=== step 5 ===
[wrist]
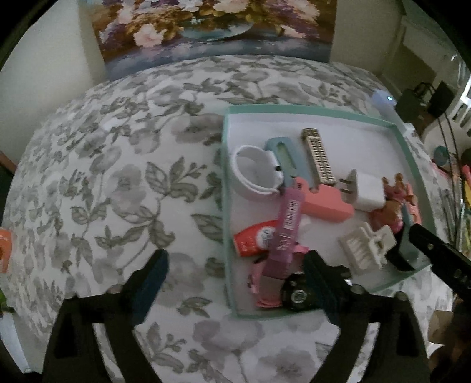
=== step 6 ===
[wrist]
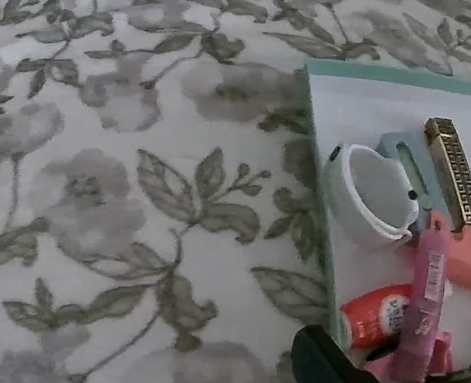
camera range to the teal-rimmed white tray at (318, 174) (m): 0.212
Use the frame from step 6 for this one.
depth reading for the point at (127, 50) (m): 0.279
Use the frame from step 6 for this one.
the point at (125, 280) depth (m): 0.201
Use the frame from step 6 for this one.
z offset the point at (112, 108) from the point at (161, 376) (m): 0.073
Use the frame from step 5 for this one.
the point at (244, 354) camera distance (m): 0.130
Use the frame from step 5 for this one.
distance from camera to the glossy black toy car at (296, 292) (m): 0.123
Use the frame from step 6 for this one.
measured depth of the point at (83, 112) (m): 0.250
